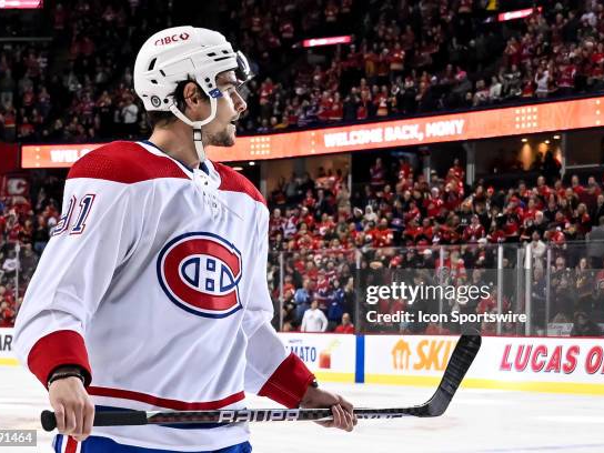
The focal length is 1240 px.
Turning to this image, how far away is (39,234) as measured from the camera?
2519 centimetres

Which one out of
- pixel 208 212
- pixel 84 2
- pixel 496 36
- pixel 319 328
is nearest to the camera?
pixel 208 212

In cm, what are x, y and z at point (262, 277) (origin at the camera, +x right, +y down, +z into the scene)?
(-9, 11, 276)

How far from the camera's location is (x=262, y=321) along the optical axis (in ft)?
9.08

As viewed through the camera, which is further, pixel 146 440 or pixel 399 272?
pixel 399 272

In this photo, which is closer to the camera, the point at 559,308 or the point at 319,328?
the point at 559,308

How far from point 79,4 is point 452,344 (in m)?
20.6

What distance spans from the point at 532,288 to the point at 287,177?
50.2ft

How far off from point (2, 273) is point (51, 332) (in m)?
17.0

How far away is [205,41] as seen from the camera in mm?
2618

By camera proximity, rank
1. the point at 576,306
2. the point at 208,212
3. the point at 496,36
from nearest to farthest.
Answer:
1. the point at 208,212
2. the point at 576,306
3. the point at 496,36

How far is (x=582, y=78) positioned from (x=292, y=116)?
282 inches

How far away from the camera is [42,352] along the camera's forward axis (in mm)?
2188

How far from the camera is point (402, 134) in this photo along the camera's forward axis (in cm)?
2313

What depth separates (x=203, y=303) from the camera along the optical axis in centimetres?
247

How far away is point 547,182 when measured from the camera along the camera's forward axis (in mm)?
20752

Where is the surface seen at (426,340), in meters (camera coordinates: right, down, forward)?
(1.49, 1.36, 14.90)

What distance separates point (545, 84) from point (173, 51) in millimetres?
18744

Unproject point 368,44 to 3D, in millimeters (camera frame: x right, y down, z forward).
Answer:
(1373, -3773, 25871)

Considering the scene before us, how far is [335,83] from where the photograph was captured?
2558 cm

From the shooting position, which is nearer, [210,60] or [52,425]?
[52,425]

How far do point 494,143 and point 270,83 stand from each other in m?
5.15

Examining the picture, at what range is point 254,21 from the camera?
29.3 meters
